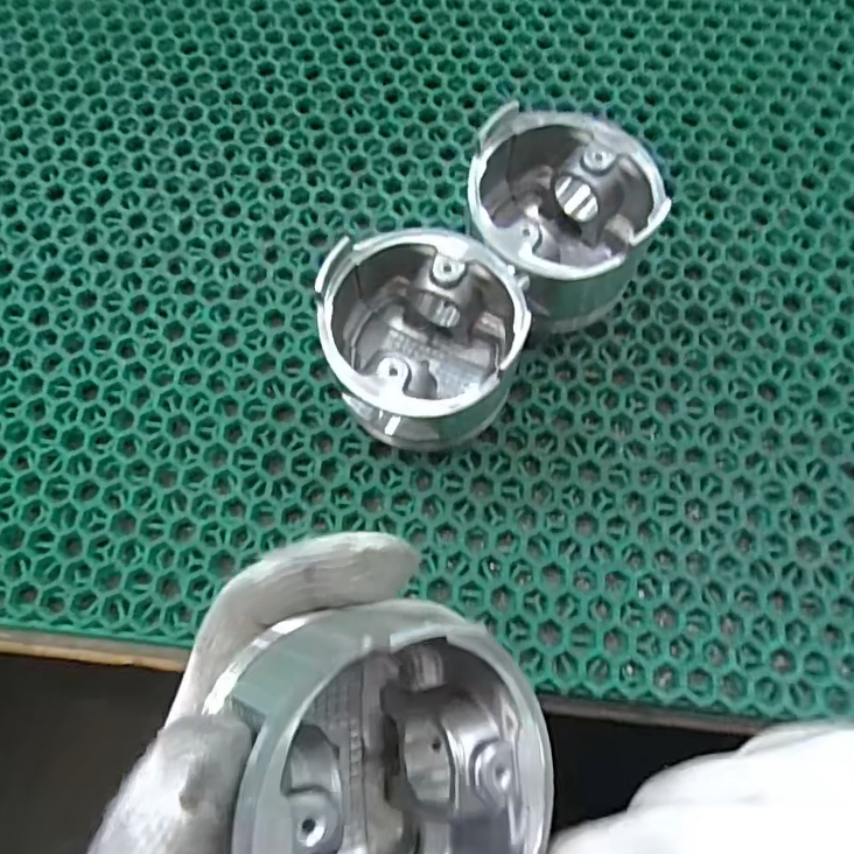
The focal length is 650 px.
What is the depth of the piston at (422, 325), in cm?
24.6
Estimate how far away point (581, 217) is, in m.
0.23
